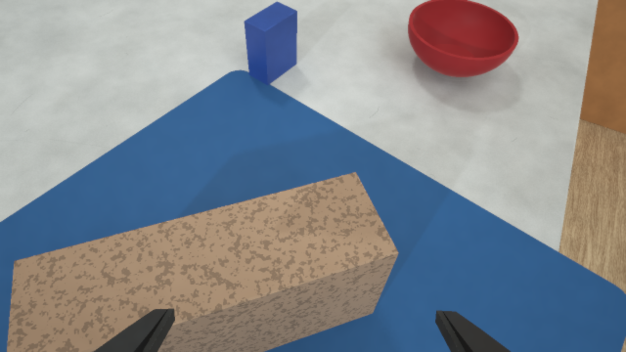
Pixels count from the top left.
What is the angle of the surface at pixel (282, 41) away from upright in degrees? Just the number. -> 0
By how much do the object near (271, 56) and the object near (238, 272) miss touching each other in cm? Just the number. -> 16
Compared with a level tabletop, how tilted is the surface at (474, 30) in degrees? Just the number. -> 53
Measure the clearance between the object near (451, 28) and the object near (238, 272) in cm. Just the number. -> 17
